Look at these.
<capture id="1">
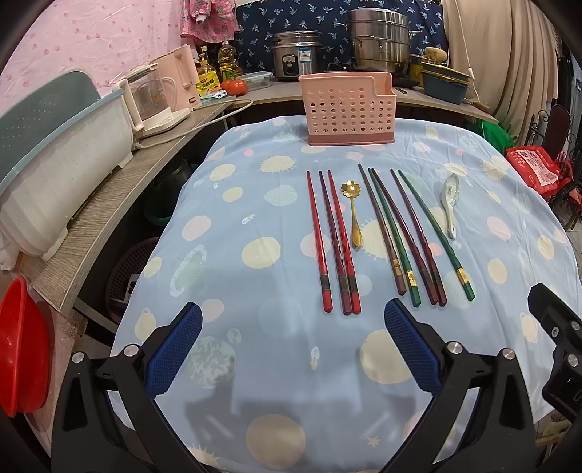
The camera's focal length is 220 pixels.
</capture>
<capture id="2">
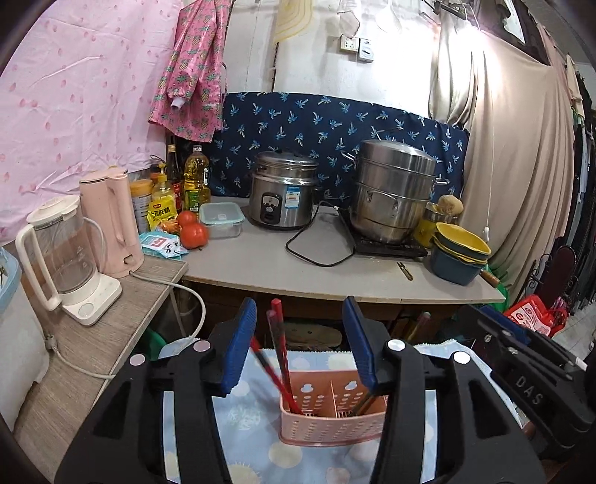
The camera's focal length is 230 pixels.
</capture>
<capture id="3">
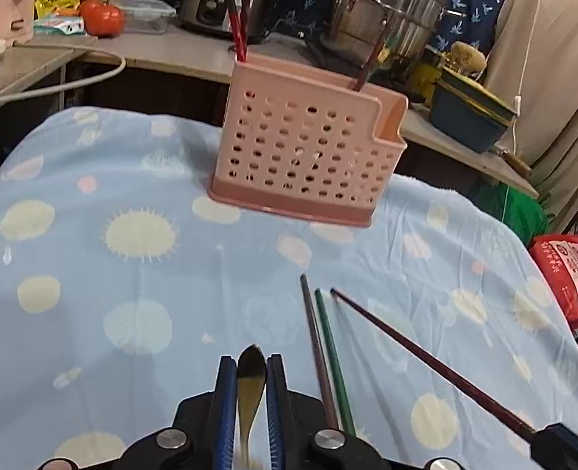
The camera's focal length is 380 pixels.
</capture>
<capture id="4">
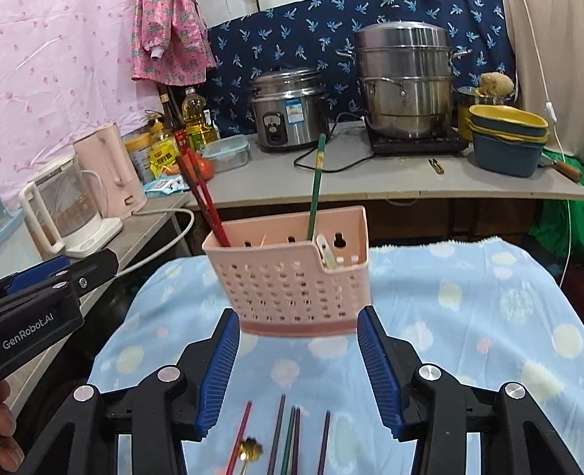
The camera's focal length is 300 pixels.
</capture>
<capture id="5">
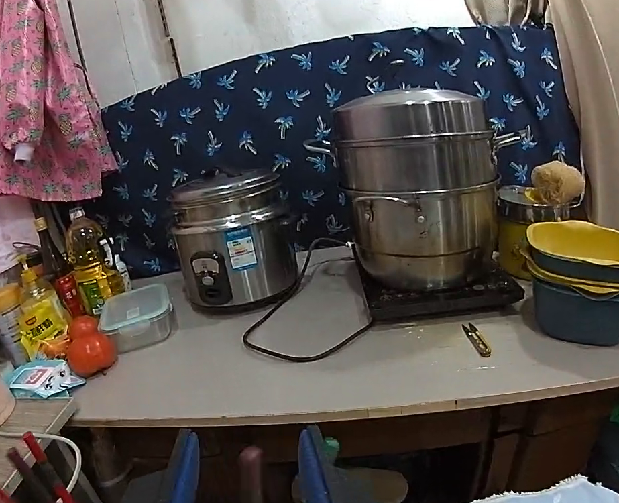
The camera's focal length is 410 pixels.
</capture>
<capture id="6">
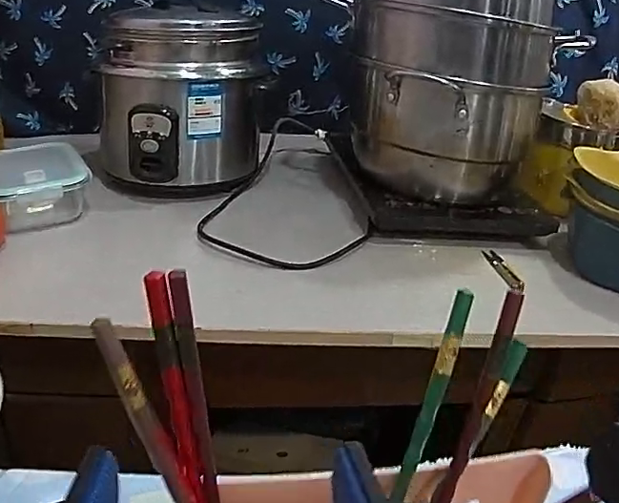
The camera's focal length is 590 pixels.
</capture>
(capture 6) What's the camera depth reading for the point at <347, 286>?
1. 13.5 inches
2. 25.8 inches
2.
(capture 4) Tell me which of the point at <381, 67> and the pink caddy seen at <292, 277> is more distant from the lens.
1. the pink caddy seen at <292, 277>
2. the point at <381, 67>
2.
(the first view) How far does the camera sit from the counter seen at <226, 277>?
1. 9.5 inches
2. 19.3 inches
1.
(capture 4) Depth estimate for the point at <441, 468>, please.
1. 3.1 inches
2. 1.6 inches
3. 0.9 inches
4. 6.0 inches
2.
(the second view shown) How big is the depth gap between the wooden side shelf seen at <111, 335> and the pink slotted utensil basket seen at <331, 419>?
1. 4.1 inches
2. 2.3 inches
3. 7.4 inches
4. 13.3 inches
1.
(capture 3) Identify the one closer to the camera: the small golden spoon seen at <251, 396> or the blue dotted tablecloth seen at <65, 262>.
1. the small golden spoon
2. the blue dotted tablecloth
1.
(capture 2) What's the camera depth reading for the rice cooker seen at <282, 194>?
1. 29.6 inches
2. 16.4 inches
1.
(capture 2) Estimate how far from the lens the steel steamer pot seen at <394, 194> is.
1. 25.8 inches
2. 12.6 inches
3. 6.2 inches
1.
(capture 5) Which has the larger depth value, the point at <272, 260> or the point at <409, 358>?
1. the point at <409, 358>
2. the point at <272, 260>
2.
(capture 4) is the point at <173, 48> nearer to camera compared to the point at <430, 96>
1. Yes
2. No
2.
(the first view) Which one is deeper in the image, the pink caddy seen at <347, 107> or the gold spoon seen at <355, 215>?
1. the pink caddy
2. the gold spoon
1.
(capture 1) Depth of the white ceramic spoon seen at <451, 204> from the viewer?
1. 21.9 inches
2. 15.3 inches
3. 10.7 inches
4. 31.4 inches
3.
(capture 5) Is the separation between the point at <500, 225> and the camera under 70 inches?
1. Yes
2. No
1.
